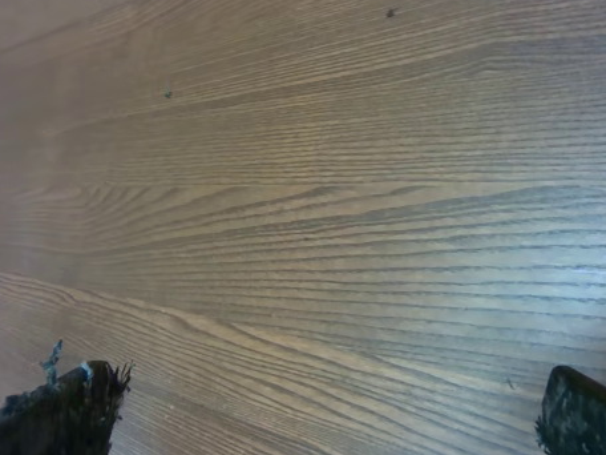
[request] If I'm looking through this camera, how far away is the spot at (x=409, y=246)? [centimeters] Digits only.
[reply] 29.4
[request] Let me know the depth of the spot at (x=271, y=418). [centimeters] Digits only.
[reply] 33.3
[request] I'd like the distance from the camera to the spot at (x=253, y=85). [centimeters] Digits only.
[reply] 41.8
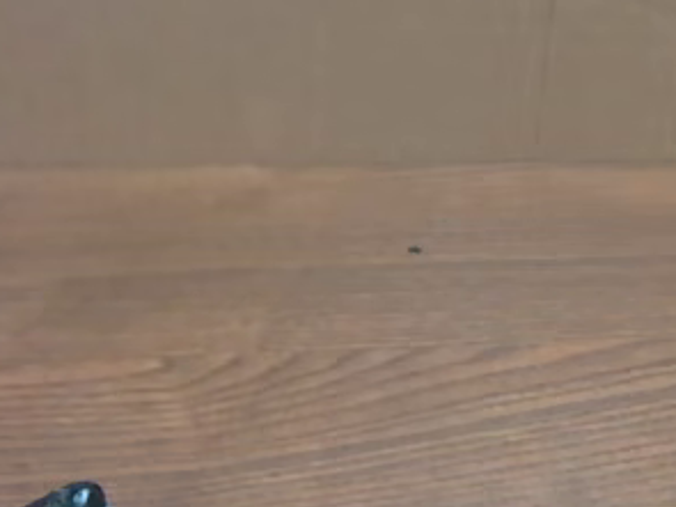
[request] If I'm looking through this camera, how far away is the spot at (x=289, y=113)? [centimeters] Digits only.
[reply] 61.4
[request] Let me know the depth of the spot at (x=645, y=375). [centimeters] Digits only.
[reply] 37.0
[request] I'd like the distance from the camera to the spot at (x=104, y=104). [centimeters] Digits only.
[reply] 61.8
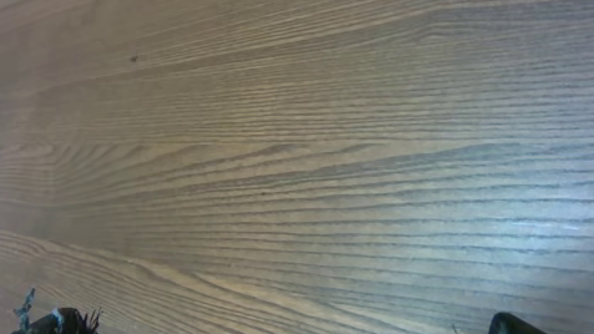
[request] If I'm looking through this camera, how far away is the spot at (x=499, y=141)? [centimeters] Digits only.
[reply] 26.0
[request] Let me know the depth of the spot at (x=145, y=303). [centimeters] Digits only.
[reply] 38.6
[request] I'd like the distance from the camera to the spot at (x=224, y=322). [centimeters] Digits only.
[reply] 33.5
